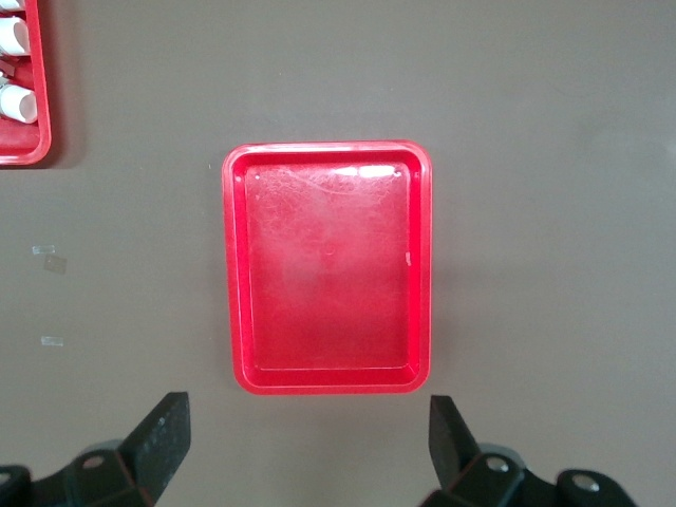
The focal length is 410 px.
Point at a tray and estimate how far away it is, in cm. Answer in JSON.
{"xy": [330, 219], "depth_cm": 55.1}
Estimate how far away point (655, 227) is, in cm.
54.6
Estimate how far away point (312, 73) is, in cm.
52.7
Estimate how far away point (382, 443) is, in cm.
59.4
